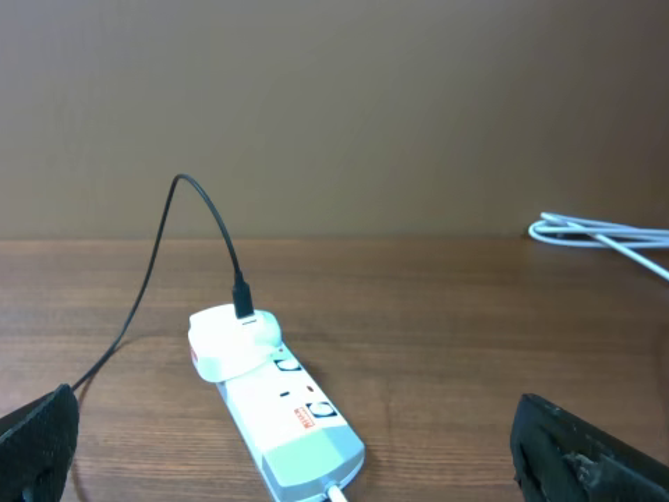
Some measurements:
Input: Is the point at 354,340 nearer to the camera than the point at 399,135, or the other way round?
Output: The point at 354,340.
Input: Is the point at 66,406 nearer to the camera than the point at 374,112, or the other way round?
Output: The point at 66,406.
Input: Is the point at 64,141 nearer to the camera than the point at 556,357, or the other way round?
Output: The point at 556,357.
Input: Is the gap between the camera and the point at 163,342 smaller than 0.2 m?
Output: No.
